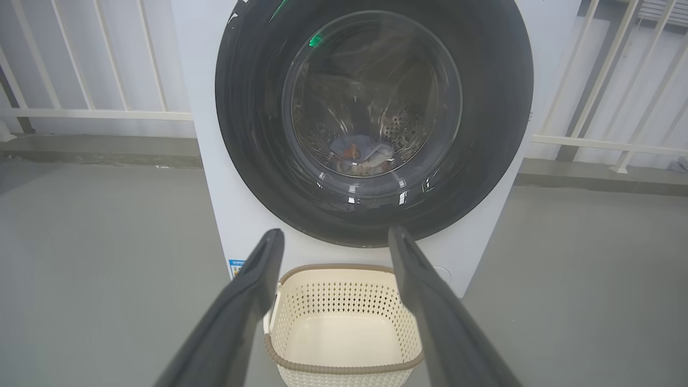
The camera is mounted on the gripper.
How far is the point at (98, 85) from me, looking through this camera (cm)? 105.3
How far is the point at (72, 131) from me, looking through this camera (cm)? 118.7
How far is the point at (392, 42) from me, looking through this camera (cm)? 39.6
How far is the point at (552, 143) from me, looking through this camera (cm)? 132.6
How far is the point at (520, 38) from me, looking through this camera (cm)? 33.9
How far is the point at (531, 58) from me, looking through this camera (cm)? 35.6
